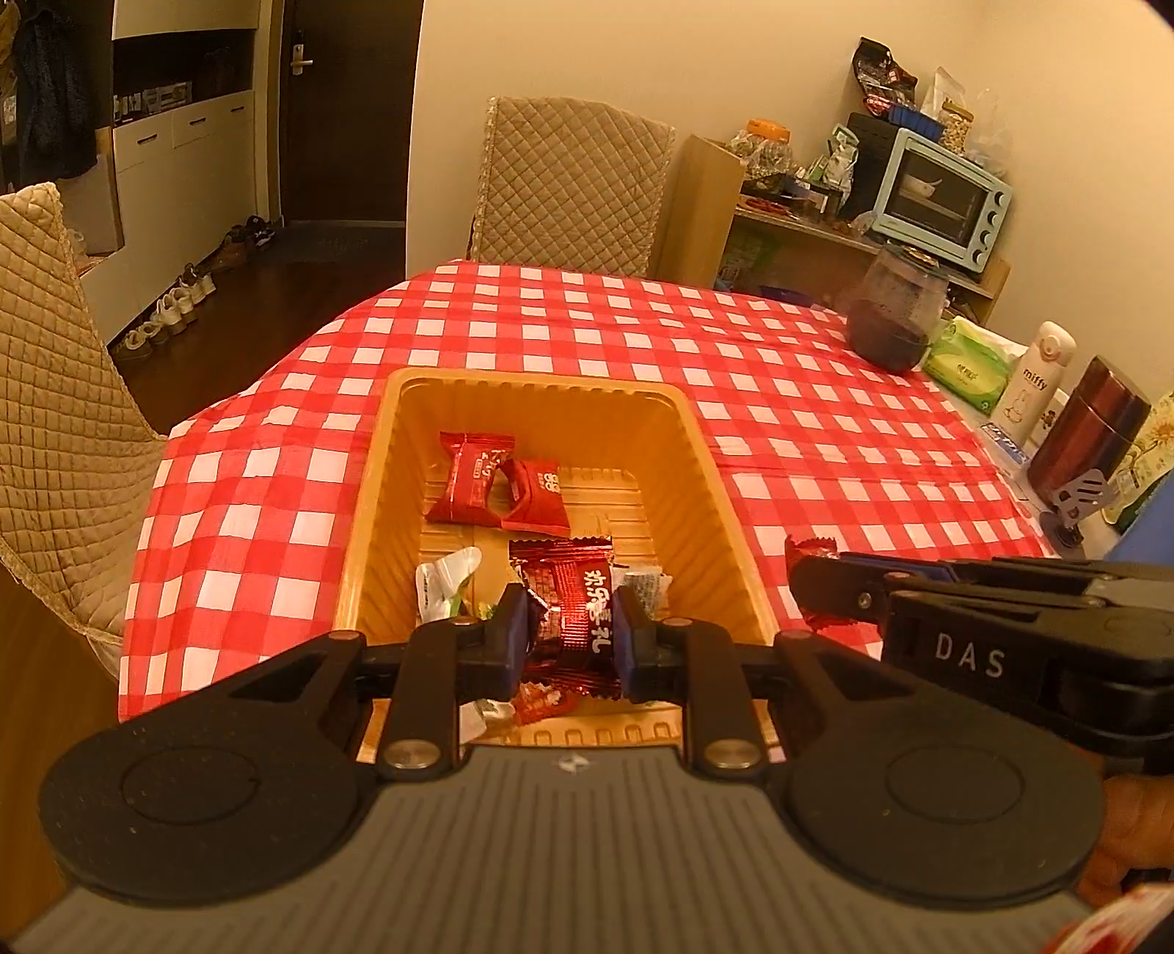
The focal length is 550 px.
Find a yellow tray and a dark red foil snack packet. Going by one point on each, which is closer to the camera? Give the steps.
Yellow tray: pixel (637, 475), depth ≈ 41.7 cm
Dark red foil snack packet: pixel (478, 455), depth ≈ 35.9 cm
Depths: 35.9 < 41.7
Closer to the camera: dark red foil snack packet
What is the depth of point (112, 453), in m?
0.69
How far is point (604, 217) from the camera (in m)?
1.20
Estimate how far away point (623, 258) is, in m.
1.26
